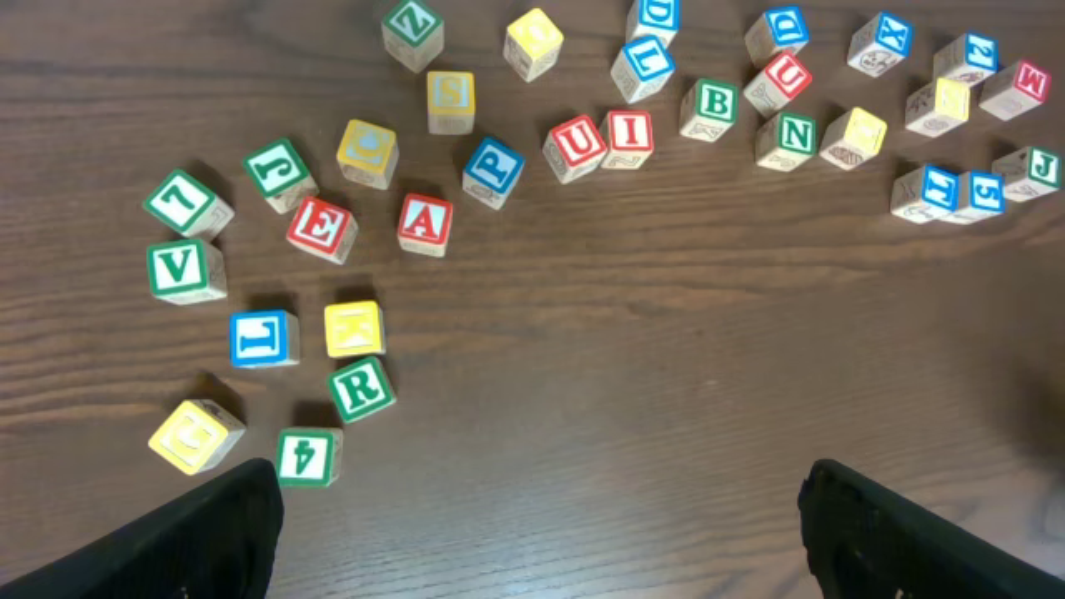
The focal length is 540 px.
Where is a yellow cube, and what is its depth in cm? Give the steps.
Pixel: (353, 318)
Opposite edges: (327, 332), (381, 326)
Size in pixels = √((381 - 327)² + (332 - 326)²) = 54 px
Actual size ≈ 3.1 cm
Distance from the camera = focal length × actual size / size in pixels = 540 × 3.1 / 54 = 31.0 cm
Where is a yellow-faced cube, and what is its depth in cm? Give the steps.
Pixel: (368, 152)
Opposite edges: (339, 145), (395, 163)
Size in pixels = √((395 - 339)² + (163 - 145)²) = 59 px
Actual size ≈ 3.5 cm
Distance from the camera = focal length × actual size / size in pixels = 540 × 3.5 / 59 = 32.0 cm
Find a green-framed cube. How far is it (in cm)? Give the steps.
Pixel: (275, 167)
Opposite edges: (258, 190), (302, 162)
Size in pixels = √((302 - 258)² + (190 - 162)²) = 52 px
Actual size ≈ 3.0 cm
Distance from the camera = focal length × actual size / size in pixels = 540 × 3.0 / 52 = 31.2 cm
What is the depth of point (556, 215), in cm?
38.2
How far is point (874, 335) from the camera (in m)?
0.408
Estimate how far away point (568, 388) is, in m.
0.363
